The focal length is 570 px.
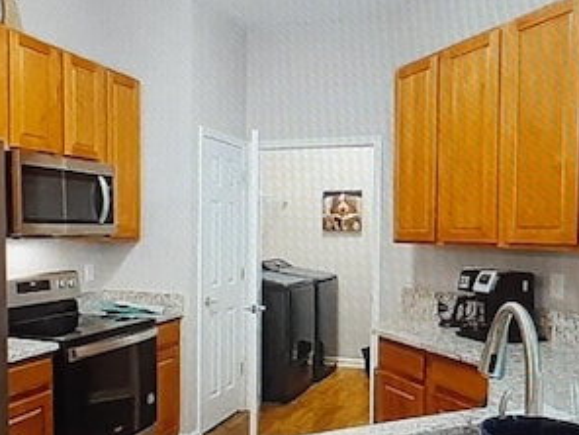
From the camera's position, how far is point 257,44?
414cm

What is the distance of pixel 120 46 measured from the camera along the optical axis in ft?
11.8

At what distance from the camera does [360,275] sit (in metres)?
5.83

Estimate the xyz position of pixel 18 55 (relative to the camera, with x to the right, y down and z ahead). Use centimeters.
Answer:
(-130, -77, 258)

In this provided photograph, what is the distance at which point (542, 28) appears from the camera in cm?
226

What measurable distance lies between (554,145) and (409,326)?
1.22 meters

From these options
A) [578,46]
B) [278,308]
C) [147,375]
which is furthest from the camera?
[278,308]

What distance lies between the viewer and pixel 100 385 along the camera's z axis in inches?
104

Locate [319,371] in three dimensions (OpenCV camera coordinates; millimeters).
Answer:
(259, 1419, 5310)

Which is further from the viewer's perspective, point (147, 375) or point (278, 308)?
point (278, 308)

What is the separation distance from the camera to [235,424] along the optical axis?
3.94 meters

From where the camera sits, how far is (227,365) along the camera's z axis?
3.96m

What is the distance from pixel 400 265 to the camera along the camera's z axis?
3.61 metres

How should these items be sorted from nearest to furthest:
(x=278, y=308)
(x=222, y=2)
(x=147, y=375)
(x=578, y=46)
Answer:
1. (x=578, y=46)
2. (x=147, y=375)
3. (x=222, y=2)
4. (x=278, y=308)

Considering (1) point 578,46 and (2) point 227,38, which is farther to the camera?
(2) point 227,38

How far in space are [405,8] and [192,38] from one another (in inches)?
53.8

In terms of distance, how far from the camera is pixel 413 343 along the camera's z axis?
8.76 feet

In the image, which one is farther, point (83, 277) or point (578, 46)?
point (83, 277)

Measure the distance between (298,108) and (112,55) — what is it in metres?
1.34

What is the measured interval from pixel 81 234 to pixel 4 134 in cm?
63

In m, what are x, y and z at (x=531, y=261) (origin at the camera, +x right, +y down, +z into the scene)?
(1.13, 0.20, 2.78)

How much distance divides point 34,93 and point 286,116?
1898mm

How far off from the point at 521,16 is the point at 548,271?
1125mm
